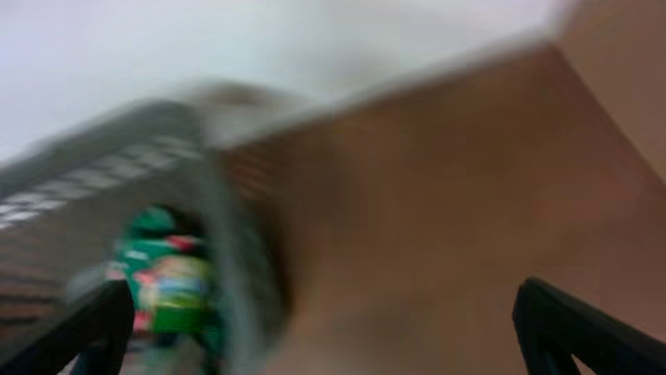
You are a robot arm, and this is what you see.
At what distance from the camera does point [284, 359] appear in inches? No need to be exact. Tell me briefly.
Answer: 19 inches from the camera.
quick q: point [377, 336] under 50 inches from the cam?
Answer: yes
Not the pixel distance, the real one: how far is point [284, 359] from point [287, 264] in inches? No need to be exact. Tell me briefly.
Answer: Around 5 inches.
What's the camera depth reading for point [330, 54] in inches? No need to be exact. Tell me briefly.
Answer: It's roughly 20 inches from the lens.
